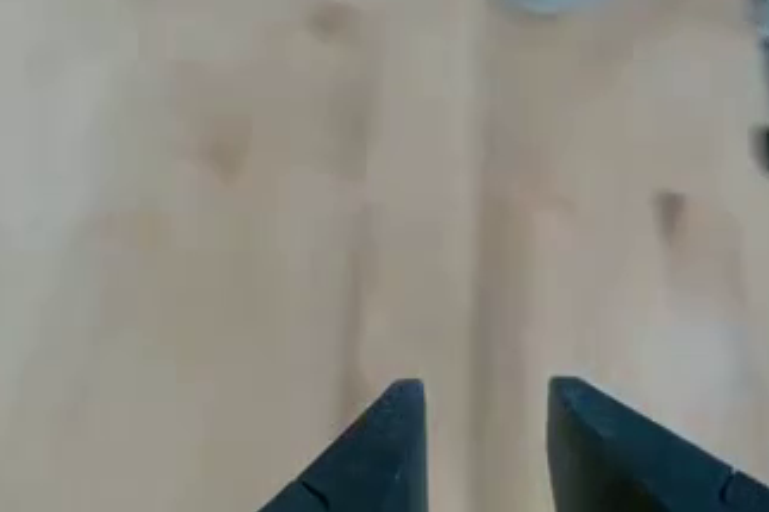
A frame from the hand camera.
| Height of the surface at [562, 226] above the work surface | 0 mm. |
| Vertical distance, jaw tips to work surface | 140 mm. |
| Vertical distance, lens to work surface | 234 mm. |
